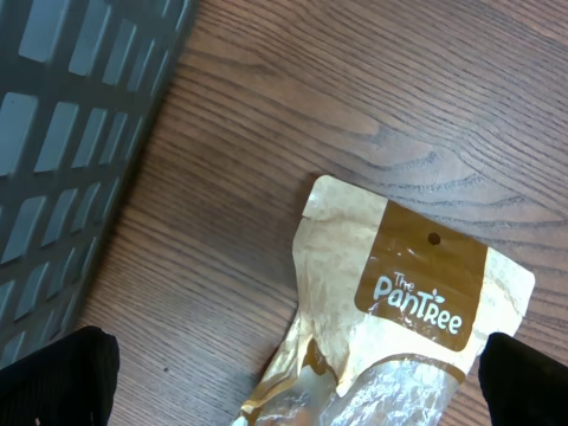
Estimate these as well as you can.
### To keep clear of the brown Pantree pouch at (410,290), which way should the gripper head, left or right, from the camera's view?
left

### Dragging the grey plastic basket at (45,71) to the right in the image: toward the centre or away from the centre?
toward the centre

